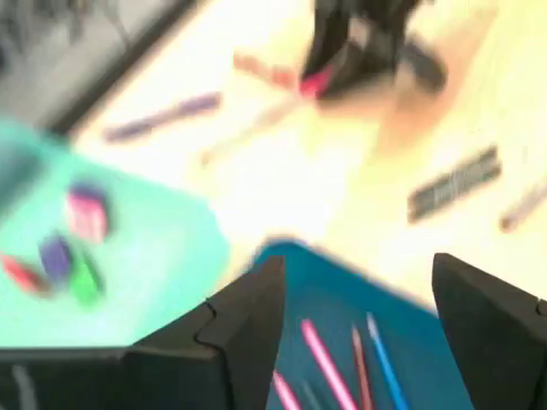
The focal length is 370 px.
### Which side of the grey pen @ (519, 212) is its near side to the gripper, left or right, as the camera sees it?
Left

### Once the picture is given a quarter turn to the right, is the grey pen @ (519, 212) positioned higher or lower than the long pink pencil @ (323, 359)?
Lower

